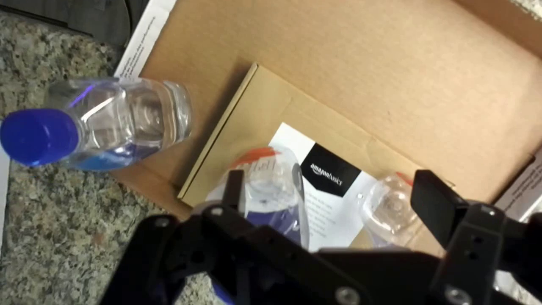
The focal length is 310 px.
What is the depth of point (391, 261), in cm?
9.3
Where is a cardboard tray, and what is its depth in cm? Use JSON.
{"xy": [428, 74], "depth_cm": 31.2}
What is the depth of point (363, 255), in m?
0.10
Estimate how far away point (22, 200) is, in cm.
37.8
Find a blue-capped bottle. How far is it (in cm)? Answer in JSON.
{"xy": [111, 120], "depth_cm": 20.3}
